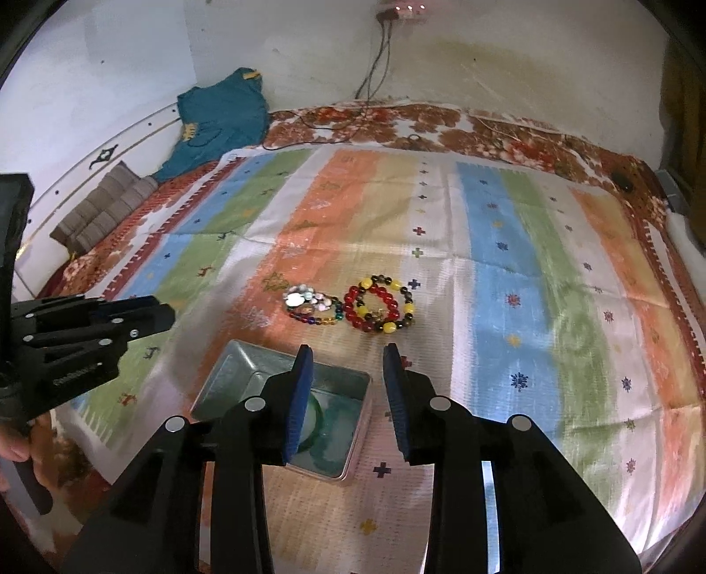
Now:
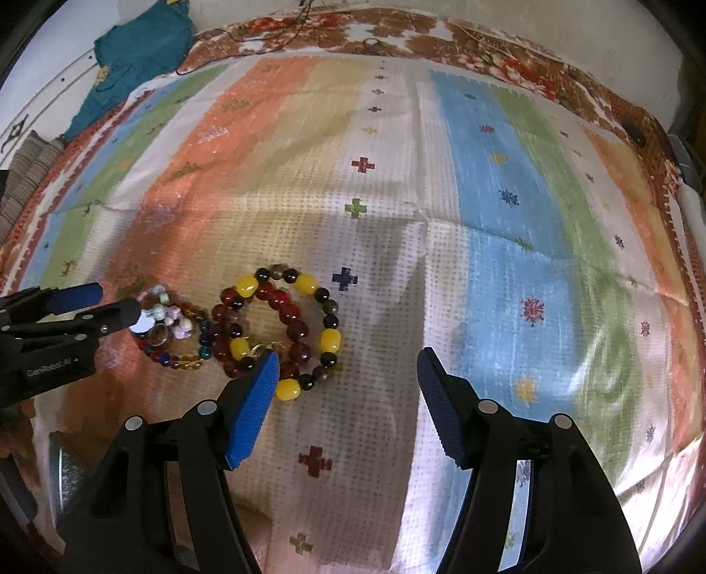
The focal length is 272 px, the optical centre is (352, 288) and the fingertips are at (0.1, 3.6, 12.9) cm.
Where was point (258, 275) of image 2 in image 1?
[372, 278]
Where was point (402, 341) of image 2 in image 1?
[443, 311]
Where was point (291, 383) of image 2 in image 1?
[391, 324]
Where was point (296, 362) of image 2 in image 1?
[393, 316]
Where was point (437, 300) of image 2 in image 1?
[459, 293]
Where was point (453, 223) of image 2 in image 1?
[467, 259]
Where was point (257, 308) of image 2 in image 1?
[369, 296]
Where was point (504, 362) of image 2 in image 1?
[498, 325]
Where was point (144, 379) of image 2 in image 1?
[291, 332]
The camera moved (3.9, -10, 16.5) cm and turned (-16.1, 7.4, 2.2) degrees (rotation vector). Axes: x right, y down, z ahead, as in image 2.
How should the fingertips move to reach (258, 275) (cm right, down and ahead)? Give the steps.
Match in image 1: (372, 278)
Lens distortion: small
Without the rotation = (372, 278) rotated by (16.1, -7.4, -2.2) degrees = (335, 198)
Parallax in x = 335 - 258 = 77 px
Pixels from centre = 335 - 352 = -17 px
Depth = (focal length * move right - pixels from centre * move ahead) / parallax = (272 * 3.9 - (-17) * 16.5) / 77 = (1060.8 - (-280.5)) / 77 = 1341.3 / 77 = 17.4 cm
Right of the camera ~ -6.3 cm
Down from the camera ~ -0.9 cm
Offset = (right, down, depth) - fingertips = (-6.3, -0.9, 17.4) - (0.1, 3.6, 12.9) = (-6.4, -4.5, 4.5) cm
Would the fingertips close on that exact spot? no
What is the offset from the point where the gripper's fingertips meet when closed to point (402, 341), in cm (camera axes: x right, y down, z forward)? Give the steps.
Match in image 1: (443, 311)
Lens distortion: small
Without the rotation = (443, 311) rotated by (16.1, -7.4, -2.2) degrees = (406, 231)
Parallax in y = 231 - 341 = -110 px
Pixels from centre = 231 - 288 = -57 px
Depth = (focal length * move down - pixels from centre * move ahead) / parallax = (272 * (-10) - (-57) * 16.5) / (-110) = (-2720 - (-940.5)) / (-110) = -1779.5 / (-110) = 16.2 cm
Right of the camera = (x - centre x) * depth / focal length = (402 - 352) * 16.2 / 272 = 3.0 cm
Down from the camera = (y - centre y) * depth / focal length = (341 - 288) * 16.2 / 272 = 3.2 cm
Offset = (right, down, depth) - fingertips = (3.0, 3.2, 16.2) - (0.1, 3.6, 12.9) = (2.9, -0.4, 3.3) cm
Would the fingertips close on that exact spot? no
